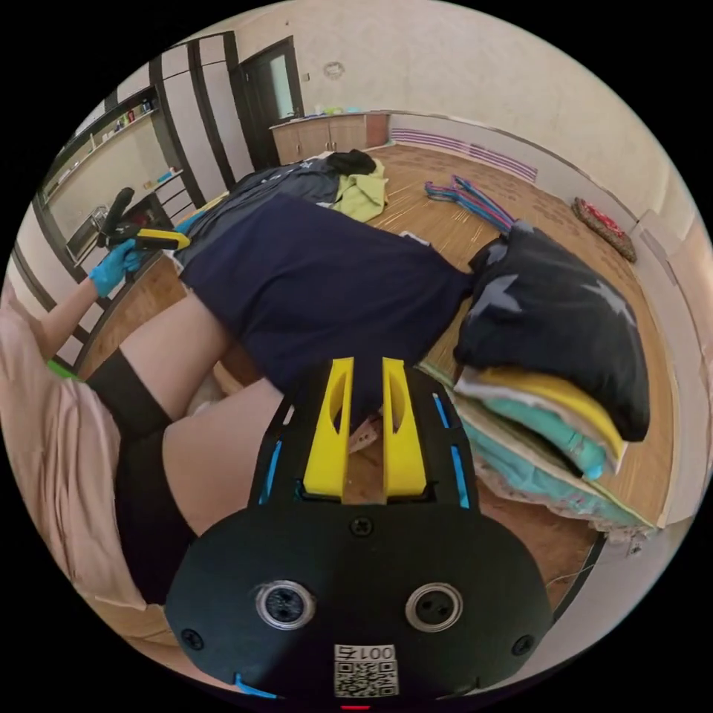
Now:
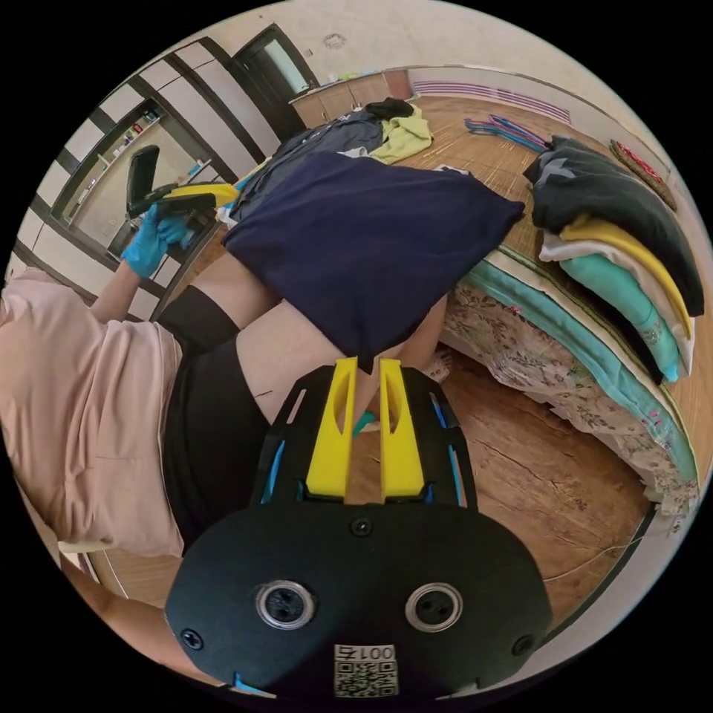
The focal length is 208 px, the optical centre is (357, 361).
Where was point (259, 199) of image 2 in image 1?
[202, 246]
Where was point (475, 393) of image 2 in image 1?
hidden
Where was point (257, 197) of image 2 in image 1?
[200, 243]
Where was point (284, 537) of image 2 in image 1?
on the gripper
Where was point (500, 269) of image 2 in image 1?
hidden
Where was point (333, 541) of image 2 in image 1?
on the gripper
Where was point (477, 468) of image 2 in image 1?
hidden
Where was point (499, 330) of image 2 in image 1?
hidden
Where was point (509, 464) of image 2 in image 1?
hidden
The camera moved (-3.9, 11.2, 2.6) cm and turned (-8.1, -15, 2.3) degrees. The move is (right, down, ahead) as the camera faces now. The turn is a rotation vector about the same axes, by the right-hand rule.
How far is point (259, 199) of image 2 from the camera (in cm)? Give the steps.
Same point in image 1: (202, 246)
Lens distortion: too large to triangulate
Depth ≈ 48.4 cm
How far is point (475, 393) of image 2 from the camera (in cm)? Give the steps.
Same point in image 1: hidden, so can't triangulate
Depth ≈ 67.7 cm
